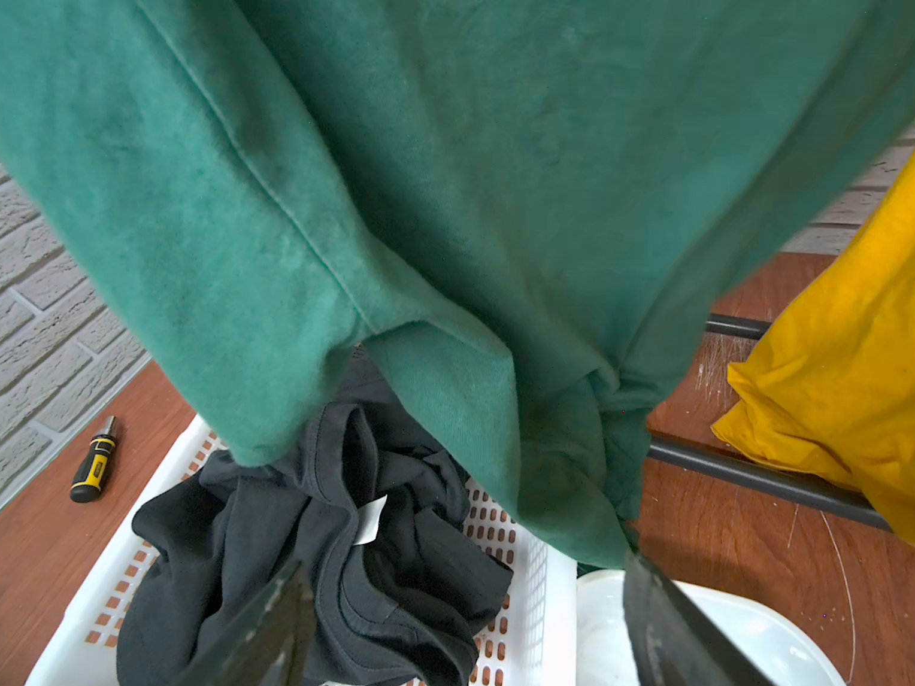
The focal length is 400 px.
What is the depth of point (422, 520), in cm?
31.0
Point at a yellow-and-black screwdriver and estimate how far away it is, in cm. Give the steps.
Pixel: (93, 470)
Edge pixels: (82, 502), (108, 419)
Size in the image = √((108 - 82)² + (502 - 419)²) = 87 px
True size ≈ 10.8 cm
Depth = focal length × true size / size in the image = 400 × 10.8 / 87 = 49.7 cm
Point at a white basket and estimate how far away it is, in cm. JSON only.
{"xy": [536, 677], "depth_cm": 23.0}
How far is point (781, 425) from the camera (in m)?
0.337
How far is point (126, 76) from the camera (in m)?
0.086
